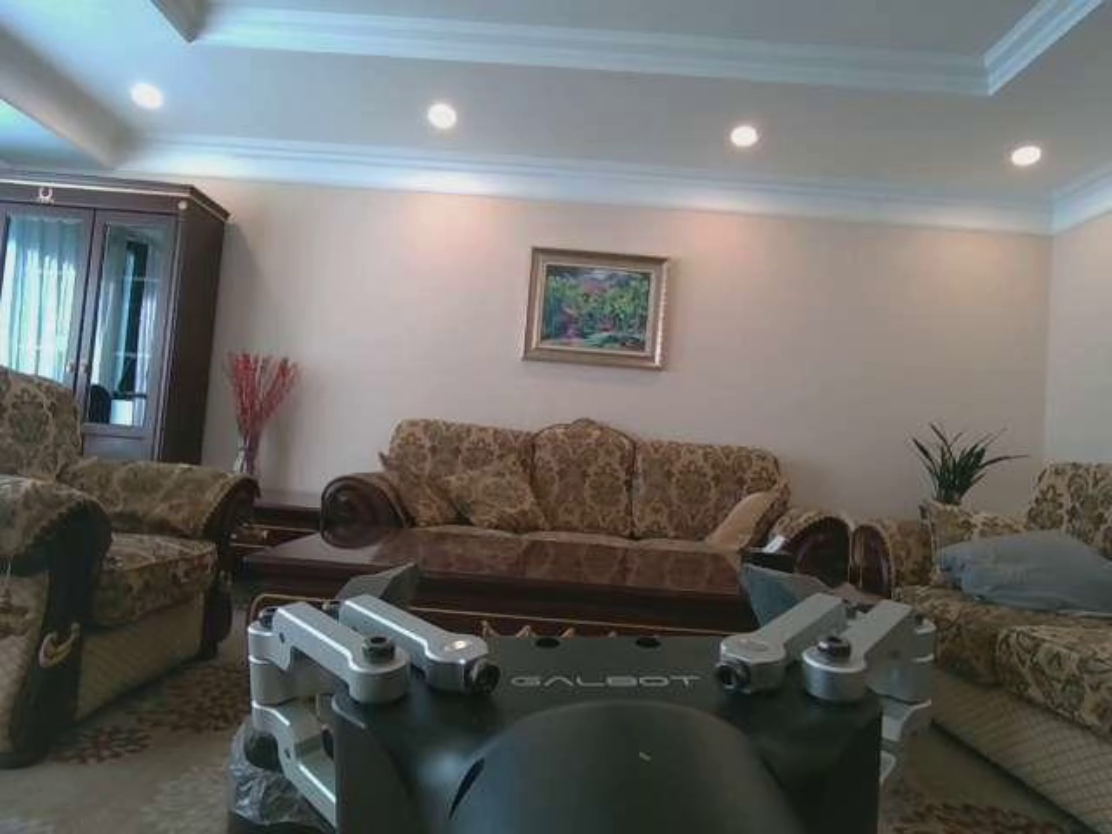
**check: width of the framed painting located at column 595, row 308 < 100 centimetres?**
yes

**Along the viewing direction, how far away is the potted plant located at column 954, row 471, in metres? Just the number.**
3.538

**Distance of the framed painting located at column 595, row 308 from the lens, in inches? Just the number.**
154.4

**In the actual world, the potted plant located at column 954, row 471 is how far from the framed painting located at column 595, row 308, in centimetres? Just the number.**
210.6

